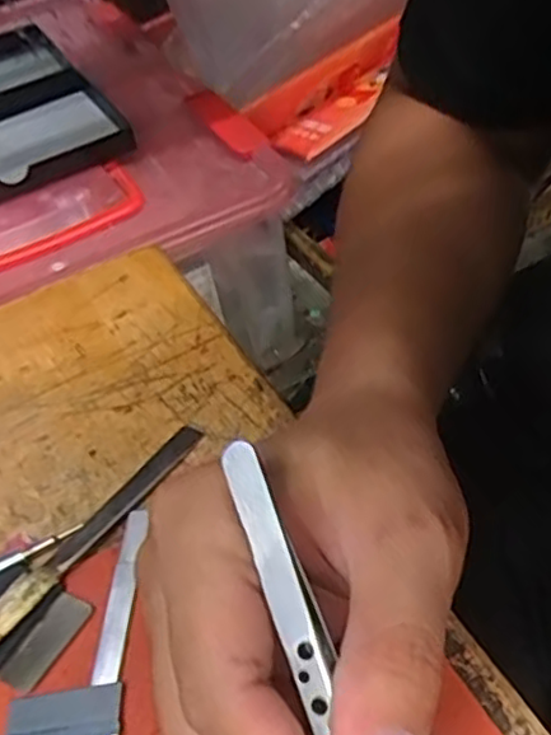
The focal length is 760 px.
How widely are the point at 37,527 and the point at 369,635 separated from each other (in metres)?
0.179

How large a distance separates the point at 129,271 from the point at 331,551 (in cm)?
25.5

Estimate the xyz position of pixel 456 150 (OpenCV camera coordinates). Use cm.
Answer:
(7.8, -9.1, 34.0)

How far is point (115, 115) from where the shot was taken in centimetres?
54.5

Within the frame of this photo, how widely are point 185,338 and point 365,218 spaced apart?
98mm

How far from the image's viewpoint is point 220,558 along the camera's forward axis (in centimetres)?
16.3

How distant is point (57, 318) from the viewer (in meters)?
0.382

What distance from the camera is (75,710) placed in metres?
0.232

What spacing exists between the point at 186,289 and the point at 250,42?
26.9cm

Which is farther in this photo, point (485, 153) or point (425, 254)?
point (485, 153)

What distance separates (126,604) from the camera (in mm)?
254

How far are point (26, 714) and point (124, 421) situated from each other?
5.08 inches

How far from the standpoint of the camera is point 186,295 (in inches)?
15.00

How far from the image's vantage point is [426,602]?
15.8cm

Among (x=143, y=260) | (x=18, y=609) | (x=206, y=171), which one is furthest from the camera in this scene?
(x=206, y=171)

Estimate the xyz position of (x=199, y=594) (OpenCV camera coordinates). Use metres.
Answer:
(-0.016, 0.048, 0.158)

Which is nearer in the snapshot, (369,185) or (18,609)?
(18,609)

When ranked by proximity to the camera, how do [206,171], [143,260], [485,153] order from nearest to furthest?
[485,153], [143,260], [206,171]

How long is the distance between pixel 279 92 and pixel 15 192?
194 mm

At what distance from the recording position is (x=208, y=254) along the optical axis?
0.491 m

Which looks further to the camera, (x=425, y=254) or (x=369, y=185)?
(x=369, y=185)

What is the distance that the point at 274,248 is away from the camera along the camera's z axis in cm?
52.5

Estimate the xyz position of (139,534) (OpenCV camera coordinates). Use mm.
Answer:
(-49, 61, 275)
